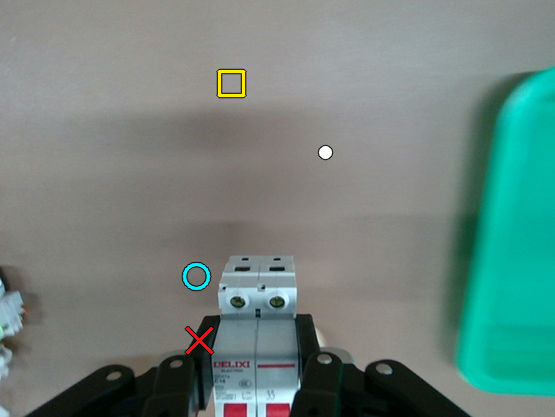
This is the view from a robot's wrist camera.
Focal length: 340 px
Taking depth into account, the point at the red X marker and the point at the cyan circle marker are 7 in apart.
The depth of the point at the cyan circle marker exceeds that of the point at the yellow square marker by 2 in.
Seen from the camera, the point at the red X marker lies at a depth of 5 in.
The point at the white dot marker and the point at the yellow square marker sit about 3 in from each other.
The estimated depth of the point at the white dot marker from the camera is 10 in.
